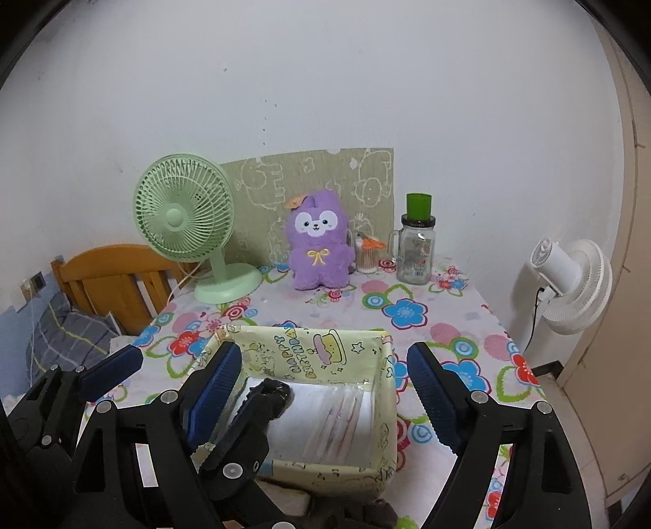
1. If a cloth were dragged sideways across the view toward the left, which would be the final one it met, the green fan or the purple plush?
The green fan
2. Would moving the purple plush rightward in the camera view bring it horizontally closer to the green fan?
No
